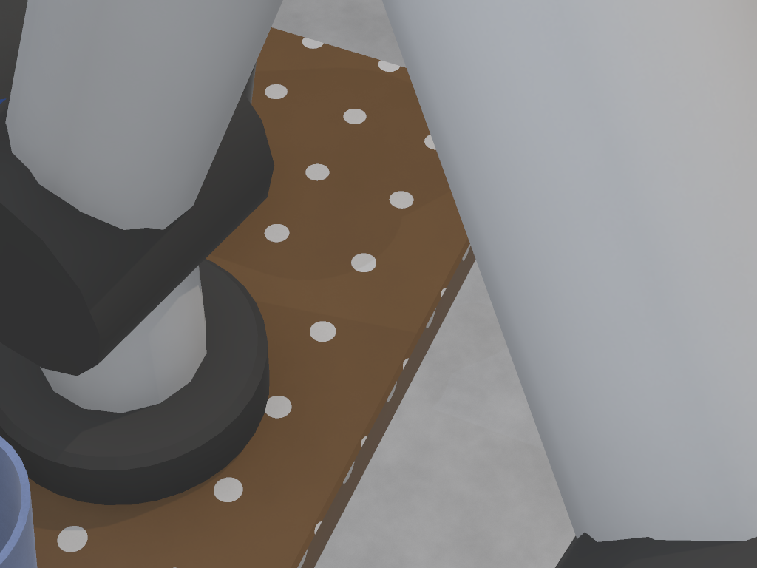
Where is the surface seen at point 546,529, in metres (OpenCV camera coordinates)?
(0.172, 0.251, 1.372)

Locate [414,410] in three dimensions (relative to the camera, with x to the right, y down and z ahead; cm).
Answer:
(3.9, 13.8, 146.6)

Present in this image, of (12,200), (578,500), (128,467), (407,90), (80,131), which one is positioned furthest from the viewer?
(407,90)

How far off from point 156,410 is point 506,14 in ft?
1.192

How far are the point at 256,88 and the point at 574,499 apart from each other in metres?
0.518

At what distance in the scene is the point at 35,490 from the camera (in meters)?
0.582

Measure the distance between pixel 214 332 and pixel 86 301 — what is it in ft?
0.448

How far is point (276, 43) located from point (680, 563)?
0.579 m

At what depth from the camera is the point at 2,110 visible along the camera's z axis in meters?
0.489

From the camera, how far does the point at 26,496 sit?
18.43 inches

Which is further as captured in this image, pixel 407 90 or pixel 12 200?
pixel 407 90

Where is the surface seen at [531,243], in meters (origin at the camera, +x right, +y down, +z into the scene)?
(0.029, -0.008, 0.252)

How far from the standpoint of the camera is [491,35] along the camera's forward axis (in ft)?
0.793

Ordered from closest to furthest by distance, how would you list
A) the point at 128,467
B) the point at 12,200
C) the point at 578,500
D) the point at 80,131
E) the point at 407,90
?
the point at 578,500
the point at 80,131
the point at 12,200
the point at 128,467
the point at 407,90

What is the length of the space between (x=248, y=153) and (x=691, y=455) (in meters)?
0.301

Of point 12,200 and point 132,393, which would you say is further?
point 132,393

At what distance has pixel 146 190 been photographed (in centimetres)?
45.2

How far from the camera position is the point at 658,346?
24.4cm

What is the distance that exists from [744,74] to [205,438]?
1.199 feet

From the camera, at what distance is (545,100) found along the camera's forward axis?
24.1cm

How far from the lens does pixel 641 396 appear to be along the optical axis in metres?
0.248

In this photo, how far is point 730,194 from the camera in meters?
0.239
